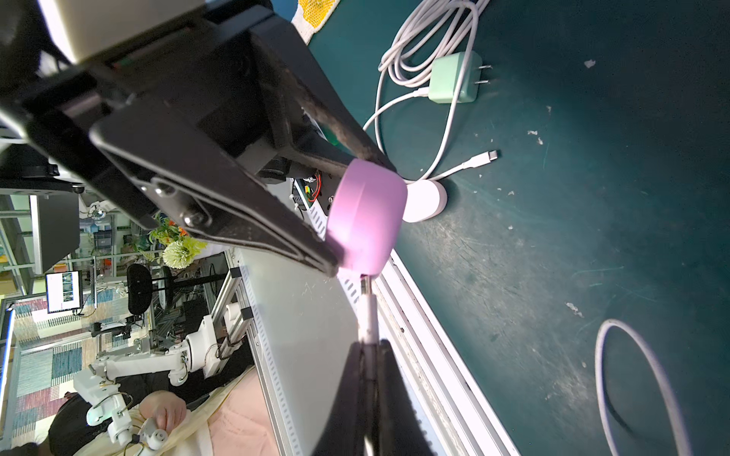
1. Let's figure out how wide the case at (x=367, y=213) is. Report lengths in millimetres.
About 25 mm across.
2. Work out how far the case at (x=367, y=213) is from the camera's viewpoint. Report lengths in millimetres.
I'd say 87 mm.
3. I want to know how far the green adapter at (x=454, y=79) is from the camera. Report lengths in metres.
The green adapter at (x=454, y=79) sits about 0.261 m away.
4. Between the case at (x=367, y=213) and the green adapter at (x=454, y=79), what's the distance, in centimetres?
Approximately 23.3 cm.
